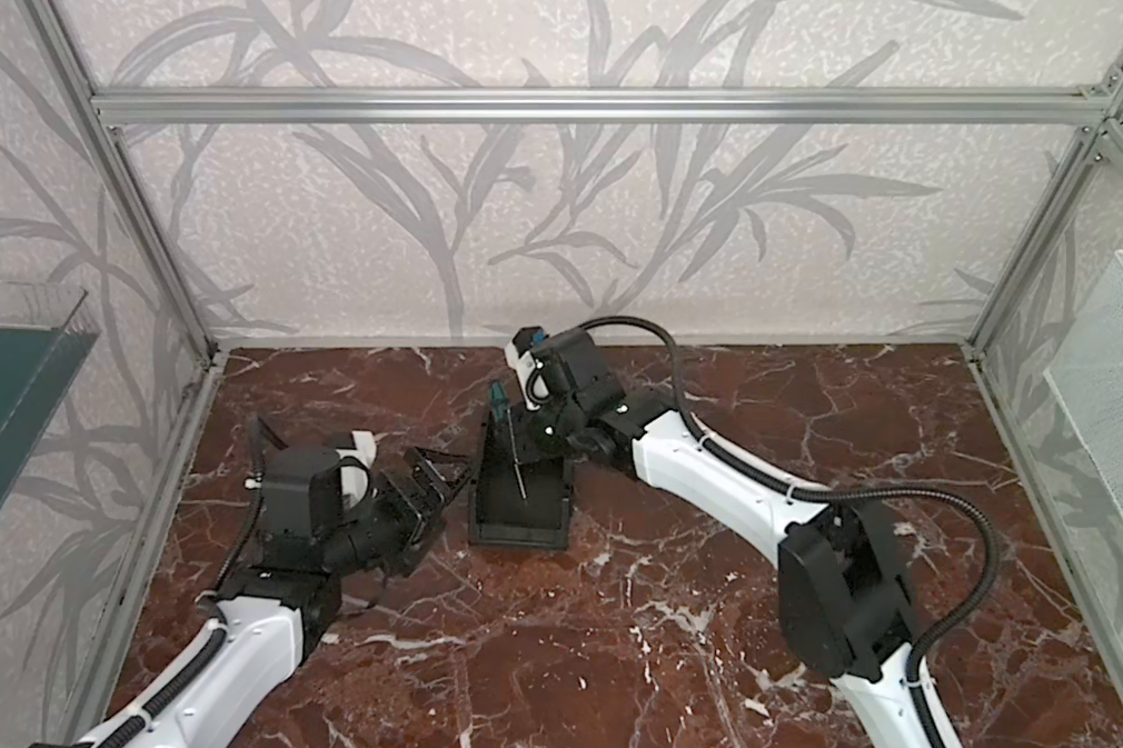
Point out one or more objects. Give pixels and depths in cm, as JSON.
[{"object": "black rectangular plastic bin", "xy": [546, 532], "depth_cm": 98.0}]
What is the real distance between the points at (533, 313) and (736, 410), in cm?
32.8
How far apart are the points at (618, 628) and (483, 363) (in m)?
0.46
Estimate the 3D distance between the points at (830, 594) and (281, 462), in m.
0.45
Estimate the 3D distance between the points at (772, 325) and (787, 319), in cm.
2.5
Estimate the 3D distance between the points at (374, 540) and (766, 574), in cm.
49.6
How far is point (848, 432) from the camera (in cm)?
113.5
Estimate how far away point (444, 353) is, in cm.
123.2
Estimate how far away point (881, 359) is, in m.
1.23
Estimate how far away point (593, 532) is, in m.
1.03
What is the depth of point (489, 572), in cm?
99.2
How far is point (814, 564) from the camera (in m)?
0.59
